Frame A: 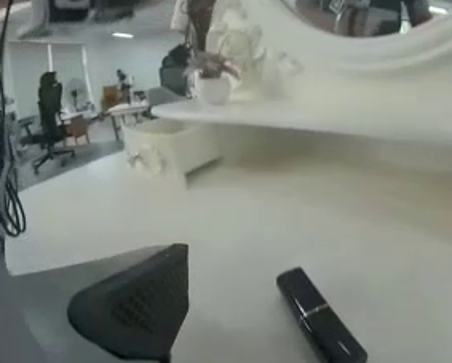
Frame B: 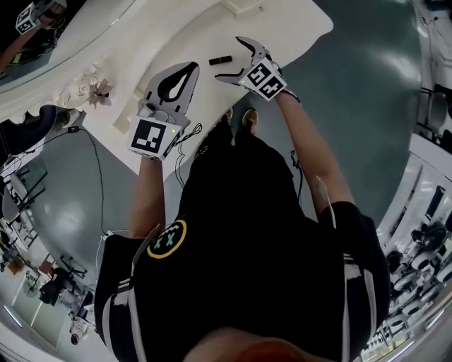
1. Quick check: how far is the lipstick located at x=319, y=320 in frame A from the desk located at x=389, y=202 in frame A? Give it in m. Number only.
0.158
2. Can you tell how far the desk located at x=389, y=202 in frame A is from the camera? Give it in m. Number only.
0.219
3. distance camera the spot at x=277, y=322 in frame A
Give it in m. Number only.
0.154
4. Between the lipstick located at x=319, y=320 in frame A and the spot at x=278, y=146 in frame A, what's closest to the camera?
lipstick located at x=319, y=320 in frame A
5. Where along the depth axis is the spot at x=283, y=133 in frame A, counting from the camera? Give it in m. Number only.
0.407
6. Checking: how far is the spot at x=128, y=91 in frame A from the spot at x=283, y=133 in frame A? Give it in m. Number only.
4.365
